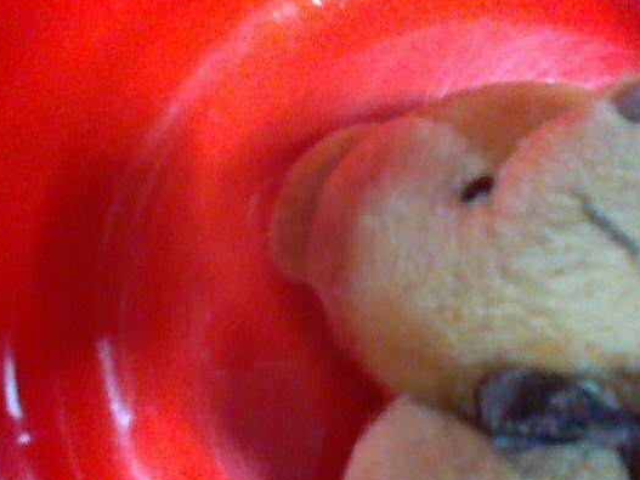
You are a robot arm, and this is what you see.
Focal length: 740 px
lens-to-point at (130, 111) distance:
12.4 centimeters
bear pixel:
(511, 297)
